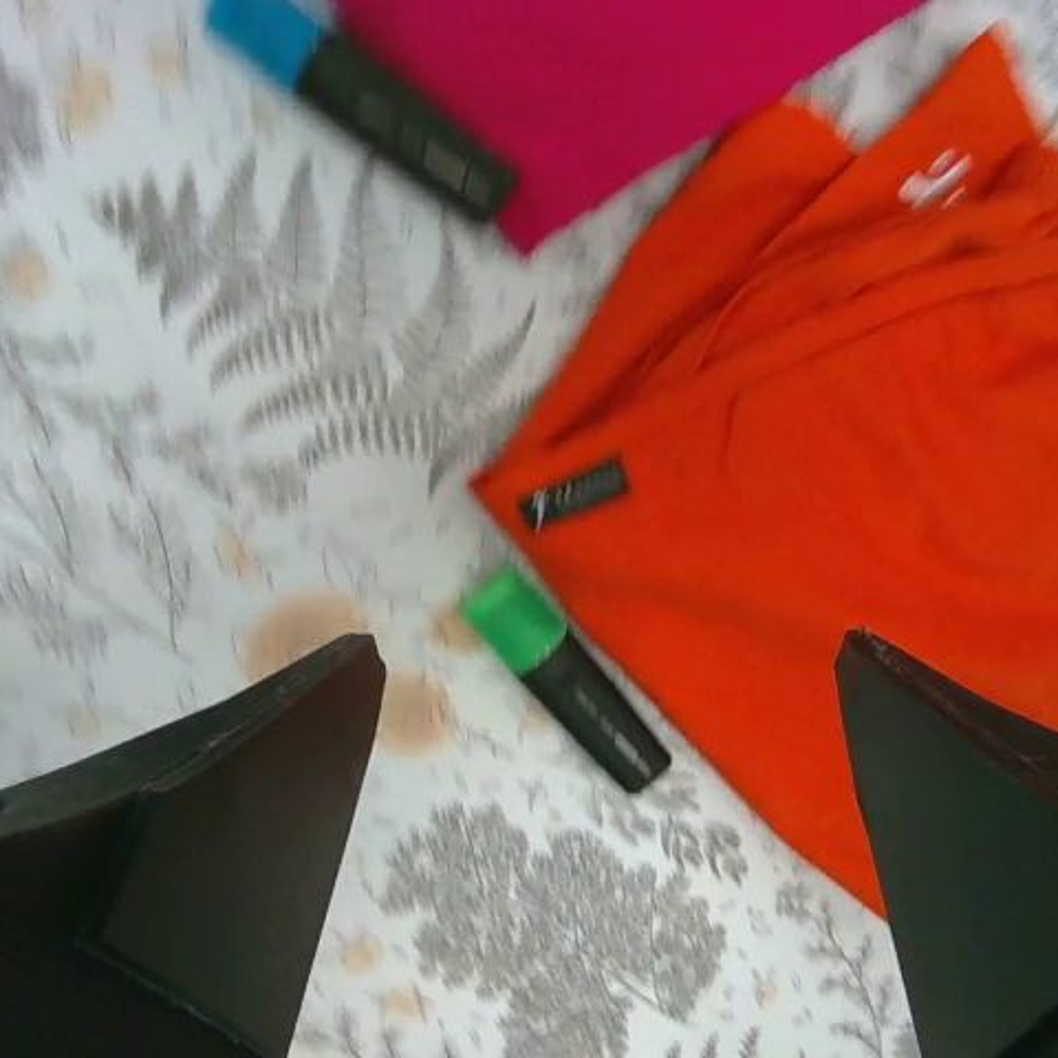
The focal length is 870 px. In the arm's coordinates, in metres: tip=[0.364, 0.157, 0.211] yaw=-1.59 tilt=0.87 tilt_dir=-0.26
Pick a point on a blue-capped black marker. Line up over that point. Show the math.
Blue-capped black marker: at (314, 60)
Where the gripper would land: (481, 570)
Offset right in the image ~ -0.056 m
Offset up in the image ~ 0.162 m
Image right, in the arm's axes = (cos(yaw), sin(yaw)) = (cos(-1.59), sin(-1.59)) = (-0.019, -1.000)
Image up, in the arm's axes = (-sin(yaw), cos(yaw)) = (1.000, -0.019)
Move = offset right * image right + offset up * image up = -0.056 * (-0.019, -1.000) + 0.162 * (1.000, -0.019) = (0.163, 0.053) m
Target = tip + move = (0.364, 0.157) + (0.163, 0.053) = (0.527, 0.210) m
Distance to move = sqrt(0.163**2 + 0.053**2) = 0.171 m
Lined up to begin with (within 0.02 m)? 0.171 >= 0.02, so no
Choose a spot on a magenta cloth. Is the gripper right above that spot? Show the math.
Magenta cloth: at (583, 89)
Where the gripper would land: (481, 570)
Offset right in the image ~ 0.029 m
Offset up in the image ~ 0.165 m
Image right, in the arm's axes = (cos(yaw), sin(yaw)) = (cos(-1.59), sin(-1.59)) = (-0.019, -1.000)
Image up, in the arm's axes = (-sin(yaw), cos(yaw)) = (1.000, -0.019)
Move = offset right * image right + offset up * image up = 0.029 * (-0.019, -1.000) + 0.165 * (1.000, -0.019) = (0.164, -0.032) m
Target = tip + move = (0.364, 0.157) + (0.164, -0.032) = (0.528, 0.125) m
Distance to move = sqrt(0.164**2 + (-0.032)**2) = 0.167 m
Lined up (within 0.02 m)? 0.167 >= 0.02, so no
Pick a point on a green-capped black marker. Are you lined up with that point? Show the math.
Green-capped black marker: at (534, 640)
Where the gripper would land: (481, 570)
Offset right in the image ~ 0.017 m
Offset up in the image ~ -0.024 m
Image right, in the arm's axes = (cos(yaw), sin(yaw)) = (cos(-1.59), sin(-1.59)) = (-0.019, -1.000)
Image up, in the arm's axes = (-sin(yaw), cos(yaw)) = (1.000, -0.019)
Move = offset right * image right + offset up * image up = 0.017 * (-0.019, -1.000) + (-0.024) * (1.000, -0.019) = (-0.024, -0.017) m
Target = tip + move = (0.364, 0.157) + (-0.024, -0.017) = (0.340, 0.140) m
Distance to move = sqrt((-0.024)**2 + (-0.017)**2) = 0.029 m
Lined up (within 0.02 m)? 0.029 >= 0.02, so no
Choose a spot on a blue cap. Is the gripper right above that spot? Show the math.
Blue cap: at (274, 45)
Where the gripper would land: (481, 570)
Offset right in the image ~ -0.068 m
Offset up in the image ~ 0.167 m
Image right, in the arm's axes = (cos(yaw), sin(yaw)) = (cos(-1.59), sin(-1.59)) = (-0.019, -1.000)
Image up, in the arm's axes = (-sin(yaw), cos(yaw)) = (1.000, -0.019)
Move = offset right * image right + offset up * image up = -0.068 * (-0.019, -1.000) + 0.167 * (1.000, -0.019) = (0.168, 0.065) m
Target = tip + move = (0.364, 0.157) + (0.168, 0.065) = (0.532, 0.222) m
Distance to move = sqrt(0.168**2 + 0.065**2) = 0.180 m
Lined up (within 0.02 m)? 0.180 >= 0.02, so no
